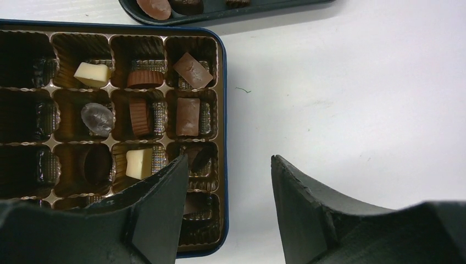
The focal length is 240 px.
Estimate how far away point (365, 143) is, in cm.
26.9
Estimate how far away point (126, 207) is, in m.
0.070
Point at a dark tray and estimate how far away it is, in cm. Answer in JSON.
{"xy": [216, 13], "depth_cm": 24.0}
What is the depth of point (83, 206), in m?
0.196
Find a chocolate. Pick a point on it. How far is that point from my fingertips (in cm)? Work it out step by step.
Where the fingertips would meet: pixel (229, 159), depth ≈ 15.0 cm
Chocolate: pixel (188, 67), depth ≈ 22.2 cm
Ahead = object depth - fingertip depth = 22.2 - 15.0 = 7.2 cm
Right of the fingertips ≈ -3.9 cm
Down from the fingertips ≈ -7.8 cm
Total distance = √(ahead² + right² + down²) = √(7.2² + (-3.9)² + (-7.8)²) = 11.3 cm
